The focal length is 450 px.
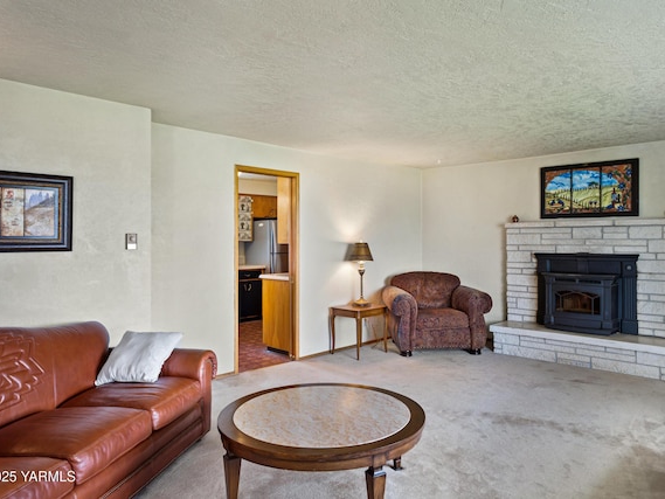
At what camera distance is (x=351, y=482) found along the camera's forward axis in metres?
2.48

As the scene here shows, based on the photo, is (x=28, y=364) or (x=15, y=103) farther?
(x=15, y=103)

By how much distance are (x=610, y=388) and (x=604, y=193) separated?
2.26m

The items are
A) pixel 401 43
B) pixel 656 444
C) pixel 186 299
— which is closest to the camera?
pixel 401 43

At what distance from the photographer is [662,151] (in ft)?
15.4

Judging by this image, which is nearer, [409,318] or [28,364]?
[28,364]

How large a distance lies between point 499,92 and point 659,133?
7.69 feet

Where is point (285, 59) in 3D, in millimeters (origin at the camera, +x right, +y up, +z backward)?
(-270, 1104, -2642)

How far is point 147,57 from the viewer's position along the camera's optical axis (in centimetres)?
264

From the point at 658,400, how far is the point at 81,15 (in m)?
4.77

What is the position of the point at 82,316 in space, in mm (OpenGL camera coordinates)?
(-1780, -475, -3299)

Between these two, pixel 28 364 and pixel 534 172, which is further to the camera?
pixel 534 172

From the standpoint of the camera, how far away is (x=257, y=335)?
6.66 m

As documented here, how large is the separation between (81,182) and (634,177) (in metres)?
5.33

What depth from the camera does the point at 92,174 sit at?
3332 mm

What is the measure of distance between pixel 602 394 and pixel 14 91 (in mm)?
5027

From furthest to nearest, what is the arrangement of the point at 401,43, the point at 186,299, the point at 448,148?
the point at 448,148 > the point at 186,299 > the point at 401,43

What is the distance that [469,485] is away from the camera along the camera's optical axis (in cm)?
242

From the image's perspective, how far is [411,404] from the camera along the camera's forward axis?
2498 millimetres

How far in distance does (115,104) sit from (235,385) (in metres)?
2.57

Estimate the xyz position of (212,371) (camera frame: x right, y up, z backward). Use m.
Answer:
(-0.81, -0.82, -3.09)

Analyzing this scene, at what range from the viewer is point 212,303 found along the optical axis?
447 centimetres

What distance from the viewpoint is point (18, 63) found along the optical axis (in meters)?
2.75
